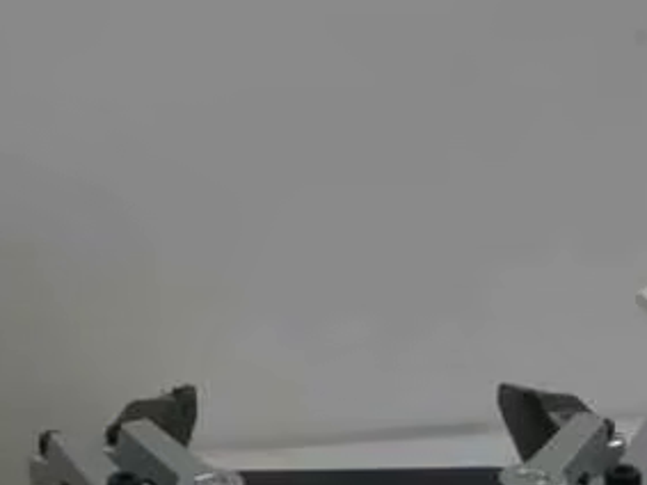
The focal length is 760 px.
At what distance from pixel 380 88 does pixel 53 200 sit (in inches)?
12.68

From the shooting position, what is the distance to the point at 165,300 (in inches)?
27.79

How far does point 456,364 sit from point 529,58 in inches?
10.76

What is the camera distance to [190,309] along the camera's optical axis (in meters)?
0.705

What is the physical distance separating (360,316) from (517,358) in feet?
0.472

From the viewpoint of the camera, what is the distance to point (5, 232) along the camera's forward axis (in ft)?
2.344

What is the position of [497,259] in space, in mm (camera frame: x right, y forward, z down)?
(151, 663, 15)

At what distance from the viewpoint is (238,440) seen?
28.25 inches

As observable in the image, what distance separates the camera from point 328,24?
647mm

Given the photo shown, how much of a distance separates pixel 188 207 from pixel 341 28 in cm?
21.0

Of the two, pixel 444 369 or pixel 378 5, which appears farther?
pixel 444 369

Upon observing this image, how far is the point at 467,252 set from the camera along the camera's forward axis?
2.184 ft

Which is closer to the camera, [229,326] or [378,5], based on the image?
[378,5]

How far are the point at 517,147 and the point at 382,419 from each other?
27.2 cm

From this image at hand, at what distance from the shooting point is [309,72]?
25.83 inches

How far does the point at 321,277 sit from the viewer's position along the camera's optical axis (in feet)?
2.247

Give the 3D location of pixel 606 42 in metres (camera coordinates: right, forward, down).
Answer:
(0.234, 0.623, -0.165)

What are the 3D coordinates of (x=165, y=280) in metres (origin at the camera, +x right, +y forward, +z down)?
(-0.148, 0.703, 0.035)

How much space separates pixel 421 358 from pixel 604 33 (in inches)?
12.49

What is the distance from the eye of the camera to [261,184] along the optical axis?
2.223 feet

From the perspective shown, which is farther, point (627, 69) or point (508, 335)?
point (508, 335)
